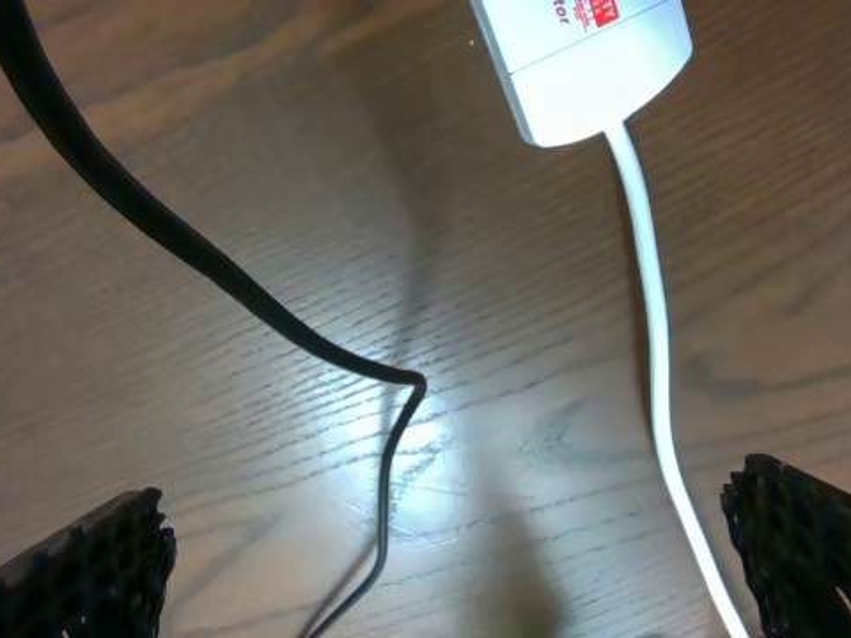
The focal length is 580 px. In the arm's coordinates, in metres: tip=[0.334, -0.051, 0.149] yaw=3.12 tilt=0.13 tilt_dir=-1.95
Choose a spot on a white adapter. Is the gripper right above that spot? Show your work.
White adapter: at (591, 54)
Spot straight below the gripper: (410, 286)
Gap right in the image ≈ 0.060 m
Gap up in the image ≈ 0.088 m
Image right, in the arm's axes = (cos(yaw), sin(yaw)) = (cos(3.12), sin(3.12)) = (-1.000, 0.022)
Image up, in the arm's axes = (-sin(yaw), cos(yaw)) = (-0.022, -1.000)
Move = gap right × image right + gap up × image up = 0.060 × (-1.000, 0.022) + 0.088 × (-0.022, -1.000) = (-0.062, -0.087) m
Goal = tip + move = (0.334, -0.051) + (-0.062, -0.087) = (0.272, -0.138) m
Length of the move = √((-0.062)² + (-0.087)²) = 0.107 m
Lined up (within 0.02 m)? 0.107 ≥ 0.02, so no
